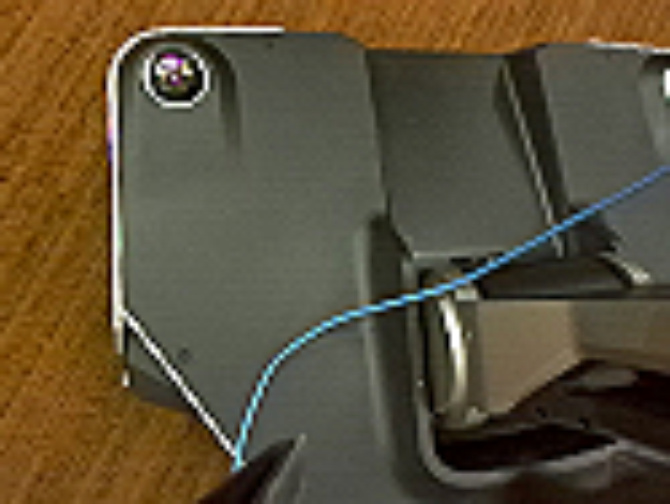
The depth offset of pixel <506, 83> relative to pixel <351, 147> is 8.6 centimeters.
Taking pixel <554, 77> as the reference, pixel <8, 276> is farther away by 15.7 centimeters.
Between pixel <667, 136> and pixel <179, 147>, the more distant from the lens is pixel <667, 136>.
The camera sees pixel <313, 184> at a depth of 43.3 centimeters.
